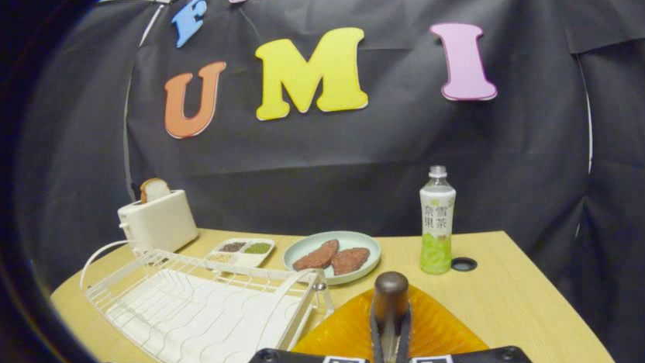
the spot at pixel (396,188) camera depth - 692 mm.
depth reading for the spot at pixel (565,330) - 137 mm.
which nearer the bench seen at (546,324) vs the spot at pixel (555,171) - The bench seen at (546,324).
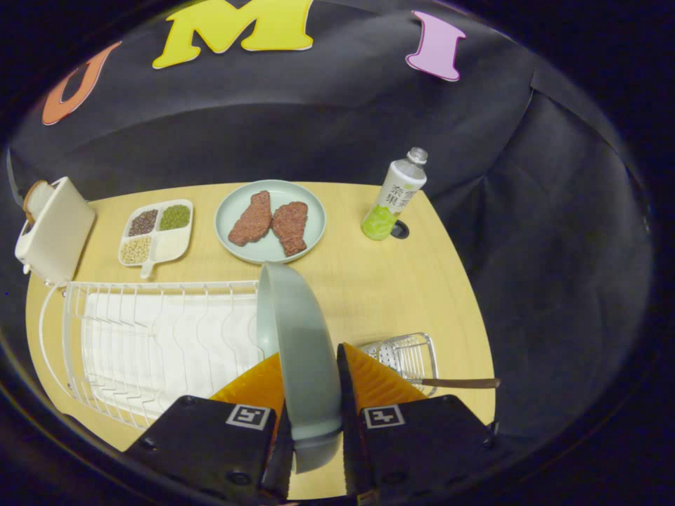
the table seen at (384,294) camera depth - 388 mm.
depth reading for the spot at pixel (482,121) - 485 mm.
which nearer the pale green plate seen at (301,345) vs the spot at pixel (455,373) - The pale green plate seen at (301,345).
